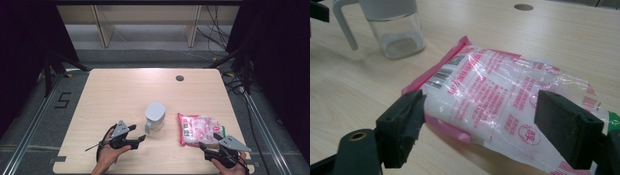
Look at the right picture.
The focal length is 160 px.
- pixel (524,60) camera depth: 187 millimetres
- camera range to the jar at (400,33): 227 millimetres
- range the bag at (500,95) to the jar at (400,33): 169 millimetres
- closer one (the bag at (500,95), pixel (494,64)): the bag at (500,95)
- pixel (570,35) camera depth: 311 millimetres
